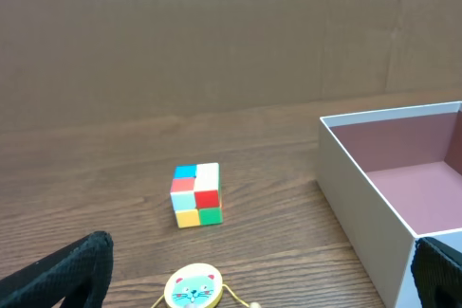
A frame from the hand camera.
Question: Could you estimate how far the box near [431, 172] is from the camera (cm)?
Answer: approx. 41.1 centimeters

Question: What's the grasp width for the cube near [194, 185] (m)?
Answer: approx. 0.050 meters

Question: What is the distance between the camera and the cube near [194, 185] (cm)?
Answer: approx. 32.3 centimeters

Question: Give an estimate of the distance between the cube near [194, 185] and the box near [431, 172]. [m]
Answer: approx. 0.309 meters

